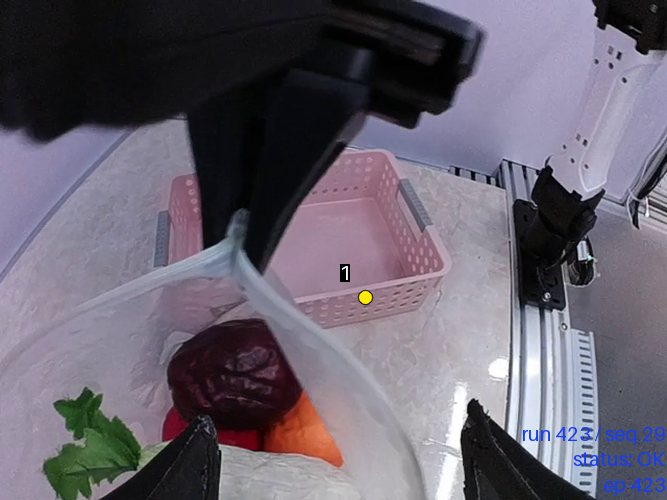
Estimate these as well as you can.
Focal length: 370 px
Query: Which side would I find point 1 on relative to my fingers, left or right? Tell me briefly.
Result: To grasp point 1, the jaws have to slide right.
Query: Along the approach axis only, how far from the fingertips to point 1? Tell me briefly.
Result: Along the tool axis, point 1 sits beyond the tool tip by 237 millimeters.
